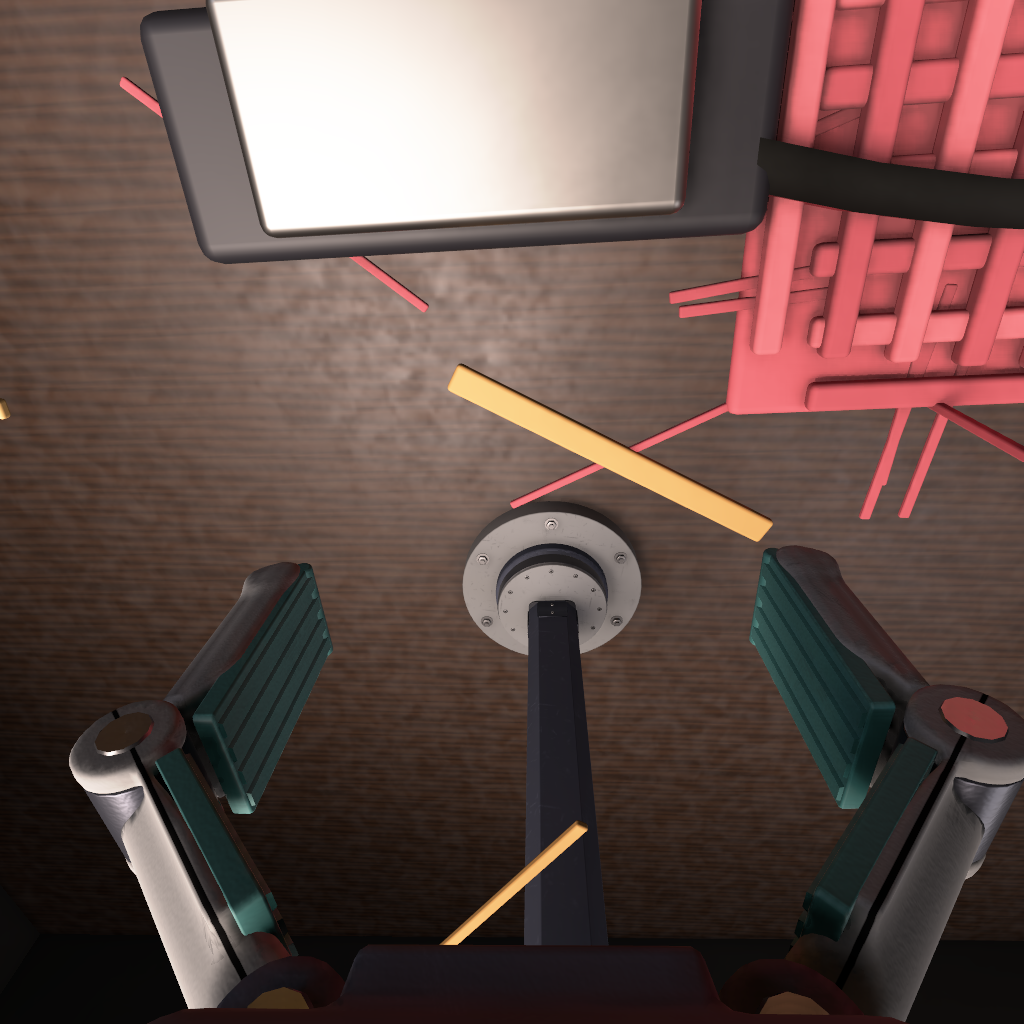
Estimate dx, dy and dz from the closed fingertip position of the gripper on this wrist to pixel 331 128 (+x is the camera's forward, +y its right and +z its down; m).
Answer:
(0.060, -0.064, -0.144)

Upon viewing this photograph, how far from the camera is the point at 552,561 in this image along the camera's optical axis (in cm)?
110.9

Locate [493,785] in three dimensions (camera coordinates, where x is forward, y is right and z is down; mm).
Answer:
(1573, -49, 717)

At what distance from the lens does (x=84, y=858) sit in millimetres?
1795

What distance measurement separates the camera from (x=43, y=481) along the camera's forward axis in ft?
3.868

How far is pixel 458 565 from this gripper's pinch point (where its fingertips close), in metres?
1.117

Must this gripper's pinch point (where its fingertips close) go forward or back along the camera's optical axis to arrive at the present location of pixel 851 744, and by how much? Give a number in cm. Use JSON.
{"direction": "back", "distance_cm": 4.2}

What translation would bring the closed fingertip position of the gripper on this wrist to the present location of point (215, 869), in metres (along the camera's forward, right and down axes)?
(-0.063, -0.041, 0.023)

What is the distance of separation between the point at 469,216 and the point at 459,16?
2.12 inches

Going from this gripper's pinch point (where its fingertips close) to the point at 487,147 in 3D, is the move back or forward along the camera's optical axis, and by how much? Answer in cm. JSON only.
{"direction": "forward", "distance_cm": 6.1}

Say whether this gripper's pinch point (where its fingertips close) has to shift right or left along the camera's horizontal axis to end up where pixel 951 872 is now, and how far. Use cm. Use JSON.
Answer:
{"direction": "right", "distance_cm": 4.9}

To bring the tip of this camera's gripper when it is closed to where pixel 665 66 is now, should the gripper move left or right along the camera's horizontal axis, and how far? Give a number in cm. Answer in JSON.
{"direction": "right", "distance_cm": 4.2}

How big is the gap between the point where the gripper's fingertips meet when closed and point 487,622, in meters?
1.127

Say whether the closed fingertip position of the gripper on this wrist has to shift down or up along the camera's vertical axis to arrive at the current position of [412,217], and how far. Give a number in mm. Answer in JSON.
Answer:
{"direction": "up", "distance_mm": 121}

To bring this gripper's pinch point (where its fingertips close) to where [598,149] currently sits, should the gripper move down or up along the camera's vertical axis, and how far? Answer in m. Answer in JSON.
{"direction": "up", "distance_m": 0.138}

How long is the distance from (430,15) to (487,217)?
57mm

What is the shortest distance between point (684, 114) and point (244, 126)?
0.466 feet

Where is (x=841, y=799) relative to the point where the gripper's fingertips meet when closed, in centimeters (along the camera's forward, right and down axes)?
(-3.7, 4.9, 2.8)

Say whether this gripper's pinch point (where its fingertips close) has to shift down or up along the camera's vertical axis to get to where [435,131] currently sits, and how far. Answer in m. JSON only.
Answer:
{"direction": "up", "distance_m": 0.143}

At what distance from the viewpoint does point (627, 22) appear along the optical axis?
17.9cm
